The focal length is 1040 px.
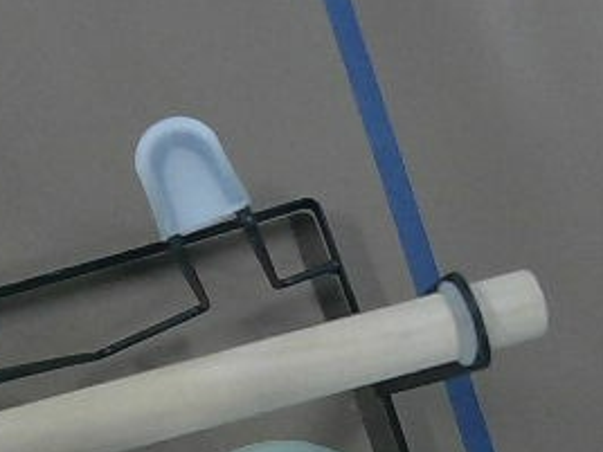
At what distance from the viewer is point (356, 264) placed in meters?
0.392

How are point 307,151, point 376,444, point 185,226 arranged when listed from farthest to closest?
point 307,151, point 376,444, point 185,226

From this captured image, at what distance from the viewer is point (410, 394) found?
1.254ft

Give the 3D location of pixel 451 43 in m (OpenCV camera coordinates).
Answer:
(0.057, -0.070, 0.413)

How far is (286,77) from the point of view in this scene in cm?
40.6

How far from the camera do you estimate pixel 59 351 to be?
14.86 inches

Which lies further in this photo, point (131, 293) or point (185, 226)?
point (131, 293)

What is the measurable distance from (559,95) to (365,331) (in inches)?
9.19

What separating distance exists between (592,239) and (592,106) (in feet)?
0.170

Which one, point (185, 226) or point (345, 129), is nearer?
point (185, 226)

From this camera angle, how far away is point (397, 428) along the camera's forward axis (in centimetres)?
37.2

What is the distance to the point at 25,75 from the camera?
400 millimetres

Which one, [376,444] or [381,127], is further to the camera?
[381,127]

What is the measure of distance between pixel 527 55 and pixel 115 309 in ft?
0.608

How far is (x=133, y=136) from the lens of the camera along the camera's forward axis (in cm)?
39.7

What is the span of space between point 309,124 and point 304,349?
208 mm

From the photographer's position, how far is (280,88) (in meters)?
0.405

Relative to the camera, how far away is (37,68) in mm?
401

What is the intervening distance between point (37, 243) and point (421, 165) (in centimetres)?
14.8

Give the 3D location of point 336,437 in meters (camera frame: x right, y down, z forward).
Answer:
(0.013, 0.077, 0.375)

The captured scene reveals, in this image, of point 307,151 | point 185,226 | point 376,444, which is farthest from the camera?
point 307,151

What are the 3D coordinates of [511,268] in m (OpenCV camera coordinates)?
(0.079, 0.016, 0.395)

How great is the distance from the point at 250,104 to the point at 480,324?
0.704ft
